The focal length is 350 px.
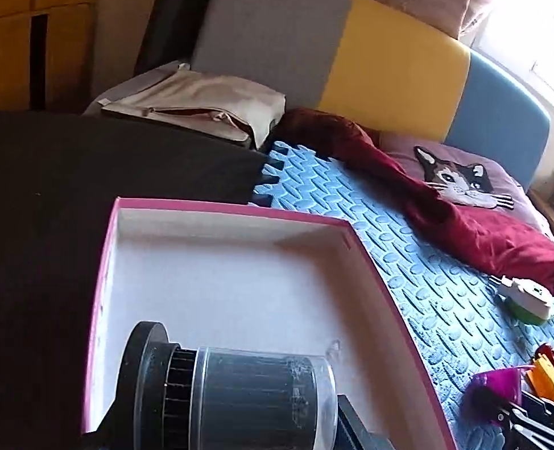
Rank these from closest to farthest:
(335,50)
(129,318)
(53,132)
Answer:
(129,318), (53,132), (335,50)

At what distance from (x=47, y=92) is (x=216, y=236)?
1.061 meters

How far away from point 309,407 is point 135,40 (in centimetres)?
141.5

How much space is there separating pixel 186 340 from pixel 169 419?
0.377 feet

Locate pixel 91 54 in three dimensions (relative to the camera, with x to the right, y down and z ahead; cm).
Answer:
(-68.2, -72.5, 113.7)

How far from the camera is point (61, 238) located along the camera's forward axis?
0.808 ft

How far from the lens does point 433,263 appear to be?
362 millimetres

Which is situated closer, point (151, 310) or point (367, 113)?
point (151, 310)

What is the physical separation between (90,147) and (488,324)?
0.498 m

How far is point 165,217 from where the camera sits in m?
0.245

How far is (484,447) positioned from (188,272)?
26.0cm

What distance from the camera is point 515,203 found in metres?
0.695

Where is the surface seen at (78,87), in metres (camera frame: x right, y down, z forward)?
(-0.713, -0.570, 1.114)

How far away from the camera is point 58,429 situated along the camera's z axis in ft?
0.437

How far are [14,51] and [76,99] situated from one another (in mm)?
418

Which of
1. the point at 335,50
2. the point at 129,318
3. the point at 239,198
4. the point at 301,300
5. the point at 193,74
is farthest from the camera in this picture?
the point at 335,50

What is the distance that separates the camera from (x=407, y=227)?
1.325 feet

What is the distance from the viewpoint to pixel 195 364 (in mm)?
89

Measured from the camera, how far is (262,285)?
0.244 m

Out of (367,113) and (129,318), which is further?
(367,113)

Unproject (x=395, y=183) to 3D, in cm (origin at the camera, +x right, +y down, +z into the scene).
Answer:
(15.9, -6.1, 45.4)

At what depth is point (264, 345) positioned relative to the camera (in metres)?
0.203

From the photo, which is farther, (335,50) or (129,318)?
(335,50)
